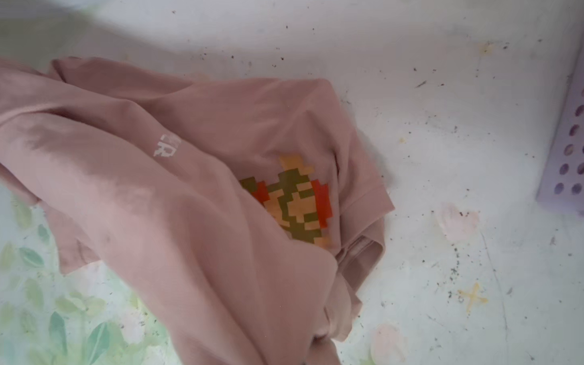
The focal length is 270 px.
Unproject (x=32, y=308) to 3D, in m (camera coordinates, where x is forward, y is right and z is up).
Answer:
(0.303, -0.314, -0.143)

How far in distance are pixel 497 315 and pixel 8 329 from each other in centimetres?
54.4

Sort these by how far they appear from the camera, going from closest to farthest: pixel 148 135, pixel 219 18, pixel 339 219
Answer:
pixel 148 135 → pixel 339 219 → pixel 219 18

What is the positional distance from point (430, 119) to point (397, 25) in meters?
0.089

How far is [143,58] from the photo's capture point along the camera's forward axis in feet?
0.931

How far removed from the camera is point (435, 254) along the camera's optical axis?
0.265 metres

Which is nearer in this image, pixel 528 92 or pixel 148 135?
pixel 148 135

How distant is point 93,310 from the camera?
296mm

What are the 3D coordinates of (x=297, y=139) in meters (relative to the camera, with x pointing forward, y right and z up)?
(0.252, 0.004, 0.037)

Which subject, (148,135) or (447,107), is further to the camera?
(447,107)

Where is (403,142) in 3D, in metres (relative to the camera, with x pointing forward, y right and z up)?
(0.264, 0.104, 0.035)

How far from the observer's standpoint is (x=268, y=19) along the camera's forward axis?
10.71 inches

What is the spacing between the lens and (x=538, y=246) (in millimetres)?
257

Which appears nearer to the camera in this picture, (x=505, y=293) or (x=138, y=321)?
(x=505, y=293)

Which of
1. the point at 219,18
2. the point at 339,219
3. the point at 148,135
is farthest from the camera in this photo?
the point at 219,18

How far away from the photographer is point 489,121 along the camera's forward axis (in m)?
0.258

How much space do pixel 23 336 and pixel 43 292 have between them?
2.42 inches

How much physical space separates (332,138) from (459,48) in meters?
0.140

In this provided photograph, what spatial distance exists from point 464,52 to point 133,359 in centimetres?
45.1

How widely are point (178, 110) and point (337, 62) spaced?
161mm

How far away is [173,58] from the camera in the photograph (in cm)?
28.1

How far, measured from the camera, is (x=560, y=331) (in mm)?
258

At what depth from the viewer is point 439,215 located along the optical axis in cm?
26.3
